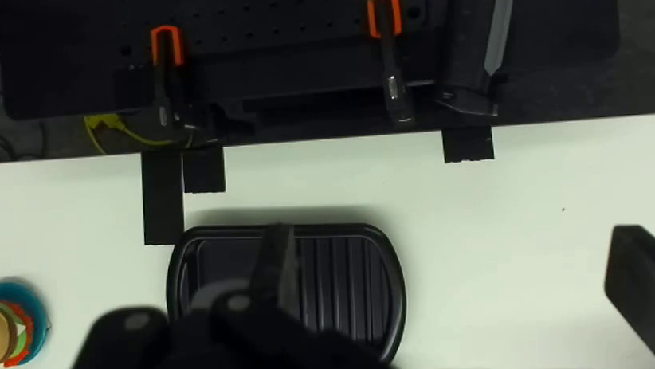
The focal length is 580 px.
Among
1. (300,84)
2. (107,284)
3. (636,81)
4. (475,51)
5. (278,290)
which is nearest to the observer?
(278,290)

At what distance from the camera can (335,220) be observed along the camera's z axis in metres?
0.625

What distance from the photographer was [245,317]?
112mm

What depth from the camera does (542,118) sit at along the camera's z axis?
4.267 feet

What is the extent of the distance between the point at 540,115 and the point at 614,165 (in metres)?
0.774

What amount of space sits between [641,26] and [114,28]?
1.137 metres

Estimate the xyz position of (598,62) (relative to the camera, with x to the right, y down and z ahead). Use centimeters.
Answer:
(23.0, -10.4, 49.2)

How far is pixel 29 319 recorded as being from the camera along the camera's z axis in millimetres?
681

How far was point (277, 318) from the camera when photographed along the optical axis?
11.1 centimetres

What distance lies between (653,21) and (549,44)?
0.939 m

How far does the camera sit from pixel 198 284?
2.129ft

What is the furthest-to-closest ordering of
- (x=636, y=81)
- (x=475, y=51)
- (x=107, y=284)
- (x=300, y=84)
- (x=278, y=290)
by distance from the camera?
1. (x=636, y=81)
2. (x=107, y=284)
3. (x=300, y=84)
4. (x=475, y=51)
5. (x=278, y=290)

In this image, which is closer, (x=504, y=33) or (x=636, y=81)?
(x=504, y=33)

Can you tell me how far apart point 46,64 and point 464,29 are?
0.417m

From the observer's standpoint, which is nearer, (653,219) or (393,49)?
(393,49)

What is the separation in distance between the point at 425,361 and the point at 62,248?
1.430 feet

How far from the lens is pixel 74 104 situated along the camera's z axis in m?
0.596

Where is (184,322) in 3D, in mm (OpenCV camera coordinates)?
(-29, 28, 119)

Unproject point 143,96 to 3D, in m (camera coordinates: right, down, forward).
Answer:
(-0.181, -0.087, 0.576)

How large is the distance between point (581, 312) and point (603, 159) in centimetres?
15.3

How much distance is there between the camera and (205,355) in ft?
0.371

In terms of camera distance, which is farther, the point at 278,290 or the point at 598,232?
the point at 598,232

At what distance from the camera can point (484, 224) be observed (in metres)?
0.593
